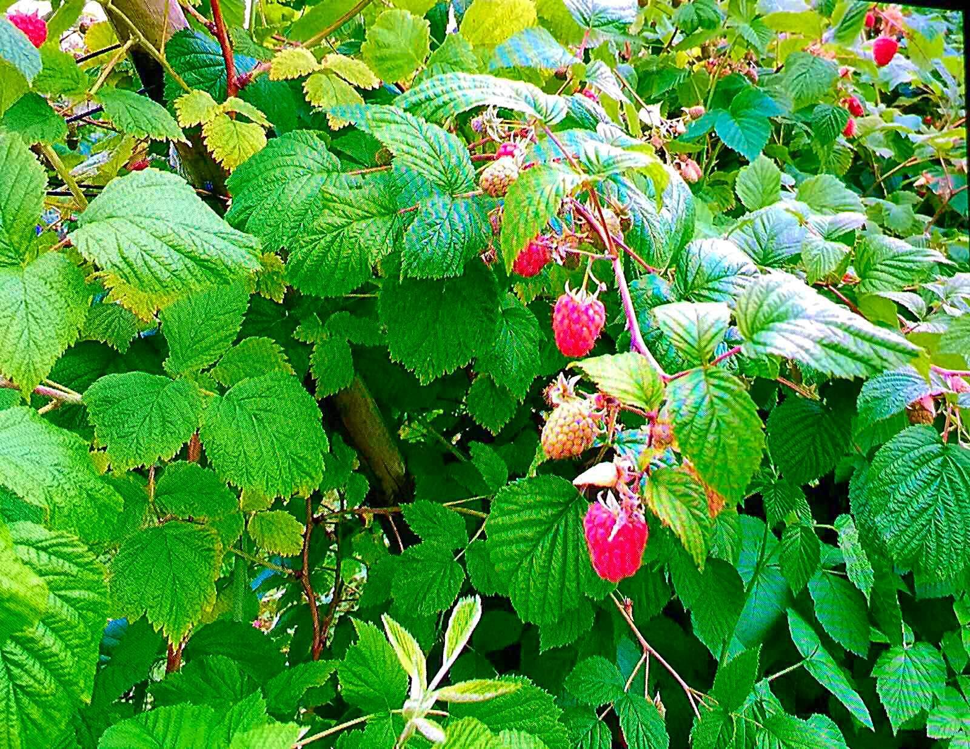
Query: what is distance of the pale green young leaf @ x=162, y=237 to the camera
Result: About 352 millimeters.
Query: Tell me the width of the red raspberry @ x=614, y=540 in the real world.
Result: About 19 millimeters.
